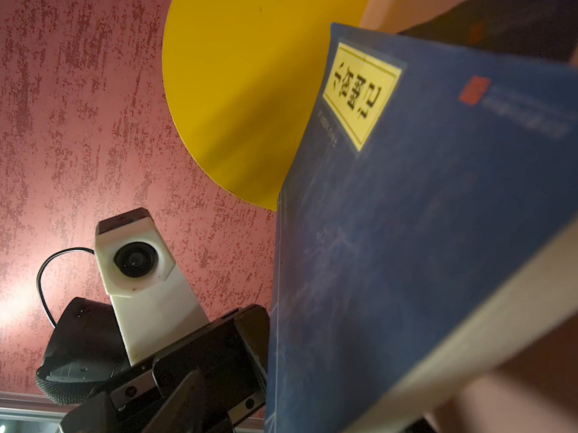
1. Suppose the image is cut in two down the middle and only the right piece is saved. Is the book at pixel (492,183) in the saved piece?
yes
2. Would the NumPy slice img[:, :img.shape[1] // 2] include the book at pixel (492,183)?
no
